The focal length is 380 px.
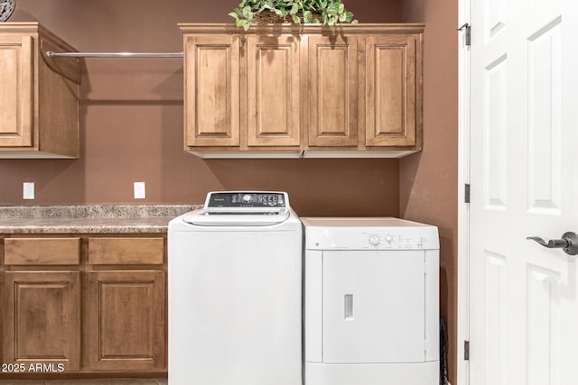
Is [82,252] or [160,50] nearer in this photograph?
[82,252]

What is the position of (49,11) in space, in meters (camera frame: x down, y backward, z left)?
(-1.28, -2.72, 1.69)

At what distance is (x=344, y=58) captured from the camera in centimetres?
229

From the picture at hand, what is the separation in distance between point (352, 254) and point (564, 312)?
2.87 ft

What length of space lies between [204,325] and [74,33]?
7.44 ft

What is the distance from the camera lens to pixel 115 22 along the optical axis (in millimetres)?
2734

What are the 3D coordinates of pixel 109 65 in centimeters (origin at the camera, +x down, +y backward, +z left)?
(-90, -273, 127)

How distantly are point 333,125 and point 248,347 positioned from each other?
132 cm

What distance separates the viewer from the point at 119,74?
2736 mm

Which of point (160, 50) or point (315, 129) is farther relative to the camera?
point (160, 50)

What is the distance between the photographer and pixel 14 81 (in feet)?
7.48

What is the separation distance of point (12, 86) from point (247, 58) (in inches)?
55.4

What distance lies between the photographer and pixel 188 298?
185 centimetres

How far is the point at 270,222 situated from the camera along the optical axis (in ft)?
6.13

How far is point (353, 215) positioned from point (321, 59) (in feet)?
3.67

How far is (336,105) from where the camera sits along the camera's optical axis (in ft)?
7.53

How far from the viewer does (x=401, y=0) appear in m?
2.73

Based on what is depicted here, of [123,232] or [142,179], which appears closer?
[123,232]

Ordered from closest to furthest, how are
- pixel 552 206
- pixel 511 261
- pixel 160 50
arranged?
1. pixel 552 206
2. pixel 511 261
3. pixel 160 50

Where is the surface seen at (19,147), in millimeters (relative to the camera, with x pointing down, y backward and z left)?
(-269, -2293, 1607)

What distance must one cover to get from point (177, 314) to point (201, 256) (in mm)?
304

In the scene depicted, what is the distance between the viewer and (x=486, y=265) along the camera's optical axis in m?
1.58

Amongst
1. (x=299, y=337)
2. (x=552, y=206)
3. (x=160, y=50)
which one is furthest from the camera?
(x=160, y=50)
